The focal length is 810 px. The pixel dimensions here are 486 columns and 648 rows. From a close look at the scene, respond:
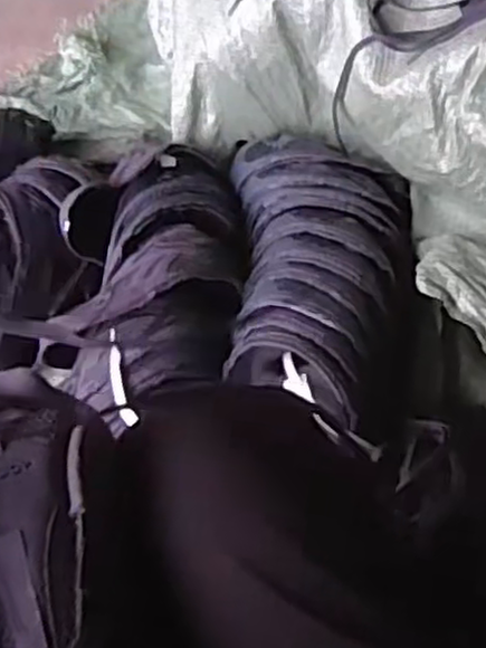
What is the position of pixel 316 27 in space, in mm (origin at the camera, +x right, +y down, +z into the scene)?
(82, -326, 861)

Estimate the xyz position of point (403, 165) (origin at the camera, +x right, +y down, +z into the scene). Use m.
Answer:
(0.183, -0.180, 0.890)

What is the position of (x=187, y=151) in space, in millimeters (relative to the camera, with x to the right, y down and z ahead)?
(-63, -205, 947)

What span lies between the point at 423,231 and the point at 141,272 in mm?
334

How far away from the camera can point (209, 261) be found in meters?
0.829

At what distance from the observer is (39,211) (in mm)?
900

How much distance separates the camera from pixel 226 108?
38.67 inches

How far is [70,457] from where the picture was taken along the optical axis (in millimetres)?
415

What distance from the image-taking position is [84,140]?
3.649 feet

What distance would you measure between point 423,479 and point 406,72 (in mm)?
402

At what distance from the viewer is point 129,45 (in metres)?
1.237

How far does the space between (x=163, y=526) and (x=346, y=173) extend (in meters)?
0.591

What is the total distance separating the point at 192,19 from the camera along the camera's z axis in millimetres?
952

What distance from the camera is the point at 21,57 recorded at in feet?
4.265

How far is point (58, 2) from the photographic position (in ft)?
4.341
